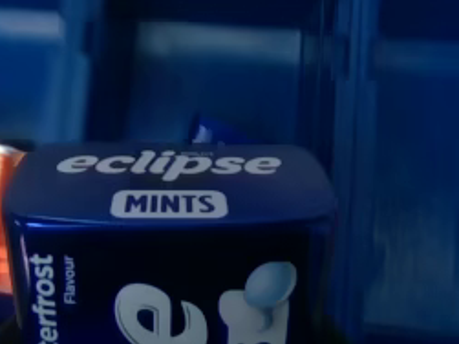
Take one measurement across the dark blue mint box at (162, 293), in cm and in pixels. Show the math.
Real size ≈ 3.2 cm
Endpoints: (18, 292), (319, 296)
Size in the image = √((319 - 18)² + (296 - 292)²) = 301 px
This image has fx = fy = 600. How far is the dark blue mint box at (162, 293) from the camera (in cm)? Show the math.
Depth = focal length × real size / size in the image = 600 × 3.2 / 301 = 6.4 cm
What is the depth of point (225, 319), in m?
0.06
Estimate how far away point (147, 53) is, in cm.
29.2
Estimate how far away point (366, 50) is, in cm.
20.8
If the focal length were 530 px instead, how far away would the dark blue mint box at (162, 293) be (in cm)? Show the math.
Depth = focal length × real size / size in the image = 530 × 3.2 / 301 = 5.6 cm
